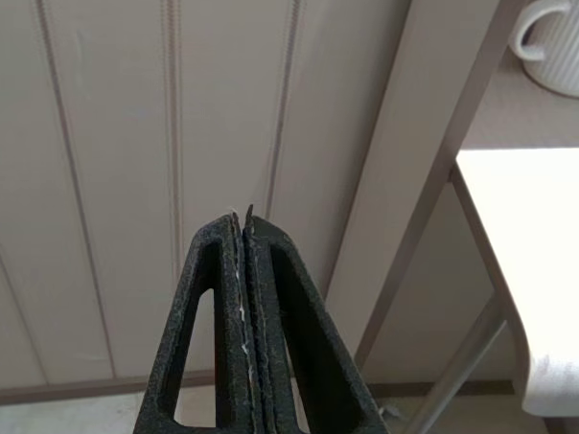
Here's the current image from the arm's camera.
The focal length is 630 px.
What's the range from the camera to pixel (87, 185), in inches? 28.5 in
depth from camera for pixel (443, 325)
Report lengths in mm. 1051 mm
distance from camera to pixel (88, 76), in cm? 61.9 cm
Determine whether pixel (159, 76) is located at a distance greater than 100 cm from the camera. No
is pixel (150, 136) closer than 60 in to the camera Yes
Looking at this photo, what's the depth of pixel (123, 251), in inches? 32.5 in
